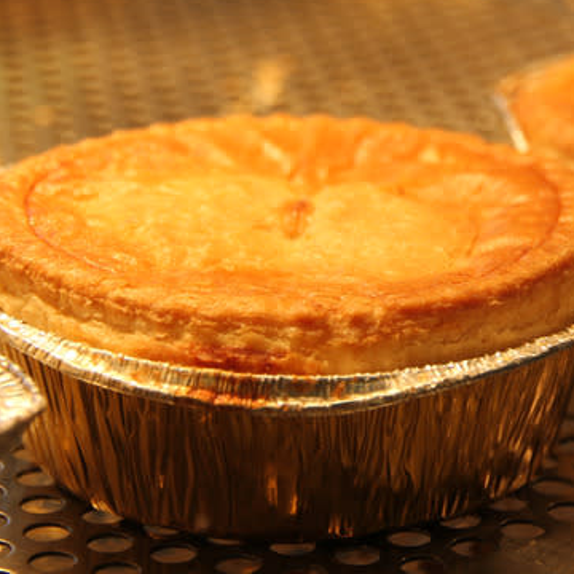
- What is the distance between the camera and the fluted aluminium foil tin seen at [297, 424]? A rough figure will do. Tell me briefly.
- Estimated at 36 centimetres.
- I want to know how far the pie seen at [290, 244] is from the camera. A rough figure will do. Tell me briefly.
- 39 centimetres.
